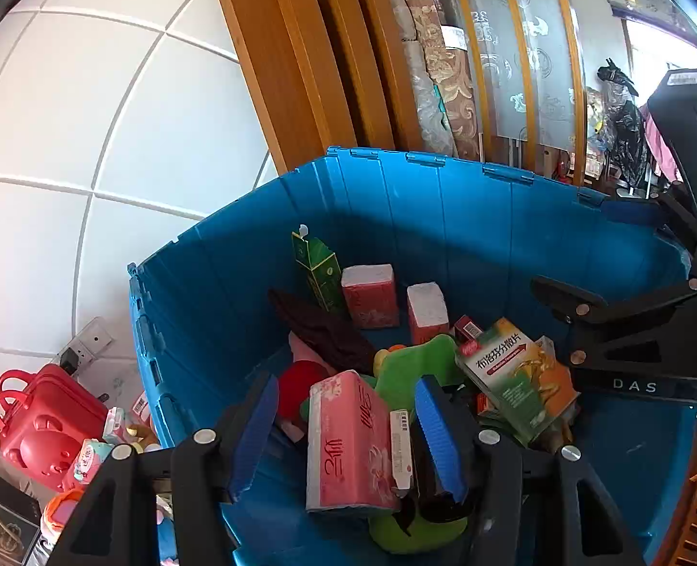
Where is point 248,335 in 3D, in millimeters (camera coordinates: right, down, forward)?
(-172, 89, 487)

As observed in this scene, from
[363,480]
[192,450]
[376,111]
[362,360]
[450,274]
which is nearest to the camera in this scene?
[192,450]

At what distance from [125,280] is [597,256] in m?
0.86

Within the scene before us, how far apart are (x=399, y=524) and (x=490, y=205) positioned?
346 mm

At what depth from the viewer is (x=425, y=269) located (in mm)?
451

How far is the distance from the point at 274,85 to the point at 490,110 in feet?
2.98

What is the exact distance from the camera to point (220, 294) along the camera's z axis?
17.18 inches

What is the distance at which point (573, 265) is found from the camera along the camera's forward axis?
25.5 cm

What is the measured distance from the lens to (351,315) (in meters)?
0.52

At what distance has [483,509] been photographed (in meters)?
0.04

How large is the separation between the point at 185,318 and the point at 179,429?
0.992 feet

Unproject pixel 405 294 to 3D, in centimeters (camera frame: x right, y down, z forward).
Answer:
(9.9, 2.0, 50.9)

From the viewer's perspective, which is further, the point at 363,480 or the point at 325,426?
the point at 325,426

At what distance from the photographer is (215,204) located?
66.7cm

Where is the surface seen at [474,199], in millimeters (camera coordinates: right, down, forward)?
(152, -102, 326)

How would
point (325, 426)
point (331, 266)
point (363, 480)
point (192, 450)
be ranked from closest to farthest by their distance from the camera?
point (192, 450) → point (363, 480) → point (325, 426) → point (331, 266)

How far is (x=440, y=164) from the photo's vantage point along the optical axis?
33.9cm

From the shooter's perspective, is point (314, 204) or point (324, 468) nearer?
point (324, 468)

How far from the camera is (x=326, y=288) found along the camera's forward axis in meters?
0.49

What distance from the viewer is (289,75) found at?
55.1cm

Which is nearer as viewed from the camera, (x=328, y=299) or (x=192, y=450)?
(x=192, y=450)

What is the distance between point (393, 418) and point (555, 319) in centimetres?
23.2

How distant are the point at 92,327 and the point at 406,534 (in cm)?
76.3
